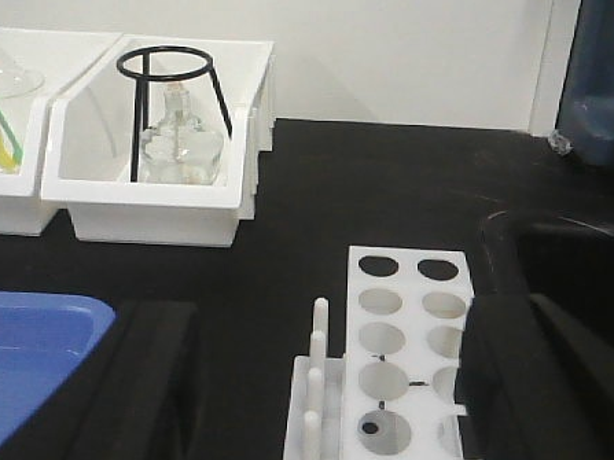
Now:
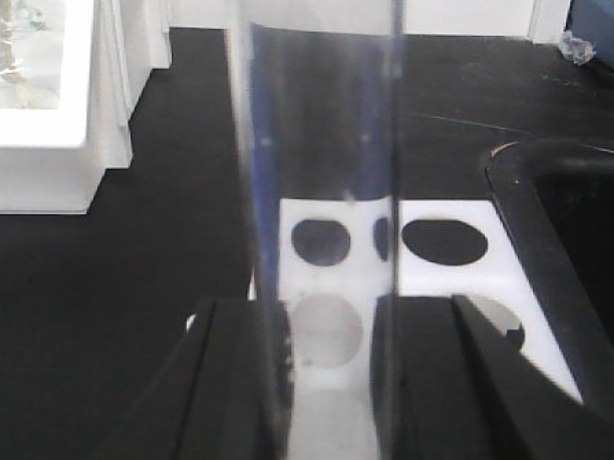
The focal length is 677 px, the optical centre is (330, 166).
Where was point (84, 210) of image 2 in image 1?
[229, 245]
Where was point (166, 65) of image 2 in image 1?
[270, 148]
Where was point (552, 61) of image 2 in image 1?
[543, 151]
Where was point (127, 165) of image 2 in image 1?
[252, 217]
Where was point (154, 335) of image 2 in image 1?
[277, 317]
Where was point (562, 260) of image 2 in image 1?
[522, 288]
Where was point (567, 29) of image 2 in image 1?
[556, 127]
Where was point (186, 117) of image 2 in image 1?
[284, 186]
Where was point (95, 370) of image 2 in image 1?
[247, 333]
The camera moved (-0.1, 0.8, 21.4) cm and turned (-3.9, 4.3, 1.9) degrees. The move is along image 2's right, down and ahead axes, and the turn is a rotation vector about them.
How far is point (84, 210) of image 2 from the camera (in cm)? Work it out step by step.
In image 1: (229, 245)
Lens distortion: small
With the camera's turn undone = (229, 245) rotated by (3.9, -4.3, -1.9) degrees = (179, 204)
Disparity in x = 179 - 84 = 95 px
Pixels from centre = 179 - 330 = -151 px
Depth = (focal length * move right - pixels from centre * move ahead) / disparity = (677 * (-0.1) - (-151) * 21.4) / 95 = (-67.7 - (-3231.4)) / 95 = 3163.7 / 95 = 33.3 cm
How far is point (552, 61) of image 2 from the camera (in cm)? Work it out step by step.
In image 1: (543, 151)
Lens distortion: small
With the camera's turn undone = (543, 151) rotated by (3.9, -4.3, -1.9) degrees = (488, 99)
Disparity in x = 488 - 552 = -64 px
Pixels from centre = 488 - 330 = 158 px
Depth = (focal length * move right - pixels from centre * move ahead) / disparity = (677 * (-0.1) - 158 * 21.4) / (-64) = (-67.7 - 3381.2) / (-64) = -3448.9 / (-64) = 53.9 cm
